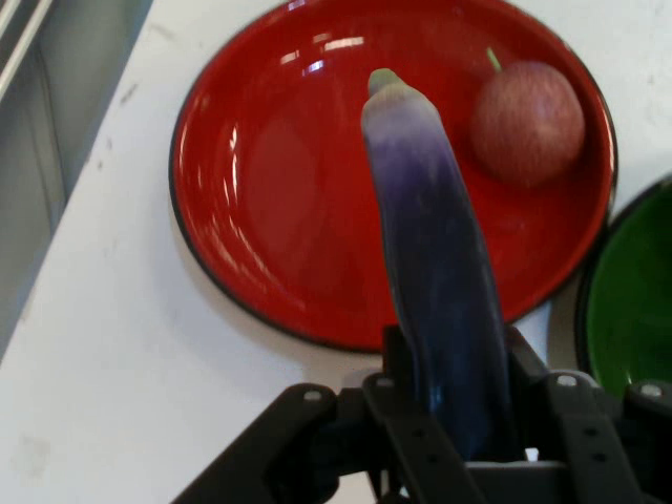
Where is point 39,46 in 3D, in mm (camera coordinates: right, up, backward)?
(-295, 204, -637)

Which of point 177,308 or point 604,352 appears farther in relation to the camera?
point 177,308

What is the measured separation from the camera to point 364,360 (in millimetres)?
340

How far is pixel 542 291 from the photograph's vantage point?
31.2 cm

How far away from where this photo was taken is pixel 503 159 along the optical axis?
1.110ft

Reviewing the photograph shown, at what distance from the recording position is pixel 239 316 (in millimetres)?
355

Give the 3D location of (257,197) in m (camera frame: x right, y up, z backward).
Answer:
(-0.048, 0.032, -0.382)

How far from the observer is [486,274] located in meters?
0.157

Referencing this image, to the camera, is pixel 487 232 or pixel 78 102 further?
pixel 78 102

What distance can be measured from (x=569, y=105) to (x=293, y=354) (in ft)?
0.640

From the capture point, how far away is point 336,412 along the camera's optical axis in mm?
134

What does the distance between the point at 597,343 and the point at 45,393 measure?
28.7 centimetres

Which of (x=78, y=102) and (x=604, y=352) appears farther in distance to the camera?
(x=78, y=102)

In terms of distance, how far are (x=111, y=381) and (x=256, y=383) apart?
0.079 metres

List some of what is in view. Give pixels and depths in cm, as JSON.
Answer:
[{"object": "red plate", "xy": [264, 201], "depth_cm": 38.1}, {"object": "fruit", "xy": [527, 123], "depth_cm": 32.6}, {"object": "eggplant", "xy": [436, 285], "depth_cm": 15.5}]

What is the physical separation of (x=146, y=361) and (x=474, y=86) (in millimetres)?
255

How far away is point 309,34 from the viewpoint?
0.408 m

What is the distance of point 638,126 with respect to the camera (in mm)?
383
